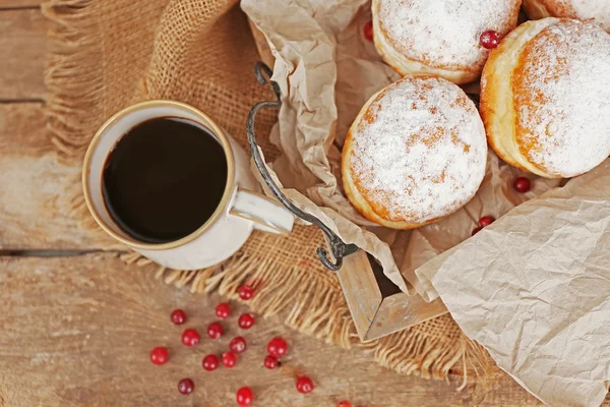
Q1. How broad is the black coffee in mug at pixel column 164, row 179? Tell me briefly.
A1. 7.5 centimetres, roughly.

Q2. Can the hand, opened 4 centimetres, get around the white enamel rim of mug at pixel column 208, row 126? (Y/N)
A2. N

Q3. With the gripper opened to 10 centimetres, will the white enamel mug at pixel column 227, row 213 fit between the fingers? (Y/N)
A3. Y

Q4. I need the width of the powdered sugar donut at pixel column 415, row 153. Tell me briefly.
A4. Somewhere near 7.5 centimetres.

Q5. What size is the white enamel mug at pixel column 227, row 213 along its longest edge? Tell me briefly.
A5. 11.8 centimetres end to end.

